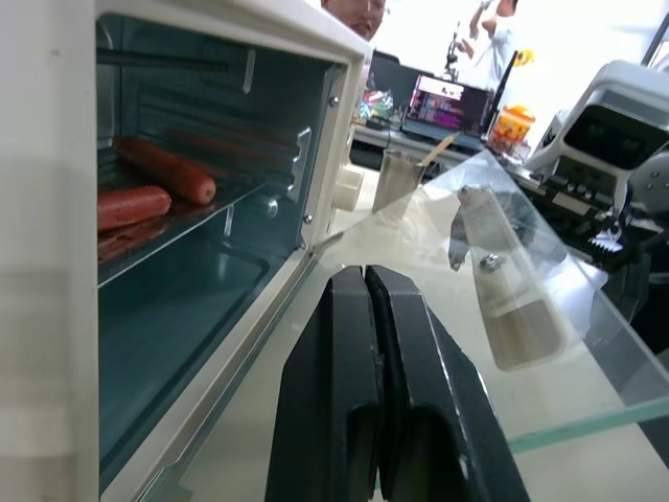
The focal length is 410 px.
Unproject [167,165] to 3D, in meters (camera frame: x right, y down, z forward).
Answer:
(-0.122, -0.064, 0.299)

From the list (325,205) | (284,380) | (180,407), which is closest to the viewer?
(284,380)

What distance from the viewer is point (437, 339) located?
68mm

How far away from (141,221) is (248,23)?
144 mm

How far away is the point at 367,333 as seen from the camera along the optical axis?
0.230 ft

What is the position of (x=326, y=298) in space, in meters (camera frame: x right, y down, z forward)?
(-0.001, 0.009, 0.079)

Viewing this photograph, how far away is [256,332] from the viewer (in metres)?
0.266

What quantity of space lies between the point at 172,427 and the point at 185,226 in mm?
121

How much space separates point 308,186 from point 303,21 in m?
0.195

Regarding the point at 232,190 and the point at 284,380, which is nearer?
the point at 284,380

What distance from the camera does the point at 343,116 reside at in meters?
0.326

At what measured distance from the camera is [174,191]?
29.3 cm

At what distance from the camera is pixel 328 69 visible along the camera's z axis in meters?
0.309

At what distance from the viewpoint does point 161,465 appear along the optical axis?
173 mm

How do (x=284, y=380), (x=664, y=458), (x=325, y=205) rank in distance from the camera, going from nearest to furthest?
1. (x=284, y=380)
2. (x=664, y=458)
3. (x=325, y=205)

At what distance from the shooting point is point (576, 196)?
236 millimetres

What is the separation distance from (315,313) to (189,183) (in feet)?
0.773

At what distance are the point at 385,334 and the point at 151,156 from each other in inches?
11.63

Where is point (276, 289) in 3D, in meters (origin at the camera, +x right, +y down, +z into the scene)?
(-0.044, 0.028, 0.318)

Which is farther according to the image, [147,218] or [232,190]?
[232,190]

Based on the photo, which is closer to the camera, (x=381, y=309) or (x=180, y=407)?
(x=381, y=309)

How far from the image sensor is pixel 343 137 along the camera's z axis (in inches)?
13.23
